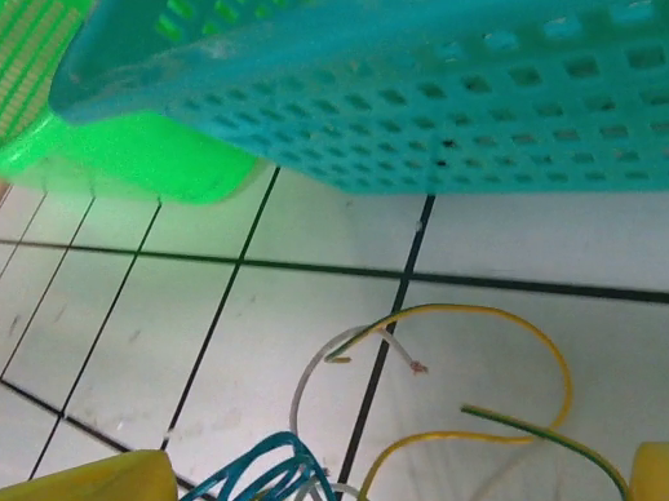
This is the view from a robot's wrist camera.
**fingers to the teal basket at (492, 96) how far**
7.8 centimetres

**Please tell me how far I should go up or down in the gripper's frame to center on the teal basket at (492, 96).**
up: 6.0 centimetres

